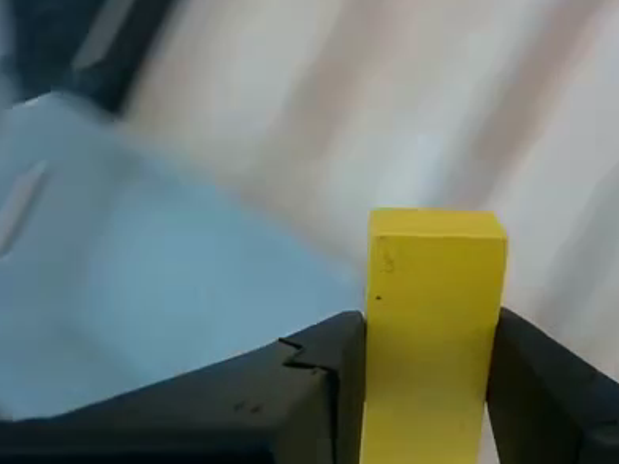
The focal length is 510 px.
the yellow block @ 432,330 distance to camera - 0.094 meters
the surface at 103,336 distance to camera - 0.318 meters
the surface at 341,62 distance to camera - 0.293 meters
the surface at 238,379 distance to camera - 0.070 meters
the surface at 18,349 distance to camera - 0.270 meters
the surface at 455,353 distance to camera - 0.094 meters
